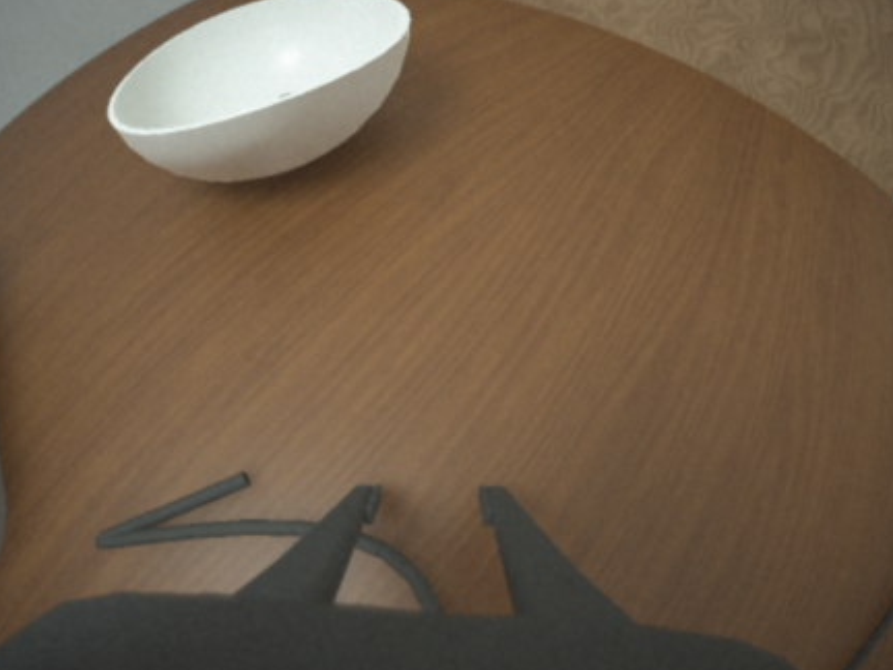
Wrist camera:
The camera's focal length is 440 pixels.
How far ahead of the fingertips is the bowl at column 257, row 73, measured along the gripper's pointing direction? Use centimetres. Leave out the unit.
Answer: 11.8
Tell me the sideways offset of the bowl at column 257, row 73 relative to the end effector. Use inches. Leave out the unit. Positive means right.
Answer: -4.9
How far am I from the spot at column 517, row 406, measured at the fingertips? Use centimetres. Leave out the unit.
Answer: 4.4
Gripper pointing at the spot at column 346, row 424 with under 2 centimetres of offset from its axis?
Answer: No
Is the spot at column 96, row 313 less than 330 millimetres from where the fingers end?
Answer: Yes
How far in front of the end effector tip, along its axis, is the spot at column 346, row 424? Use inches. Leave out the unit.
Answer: 0.7
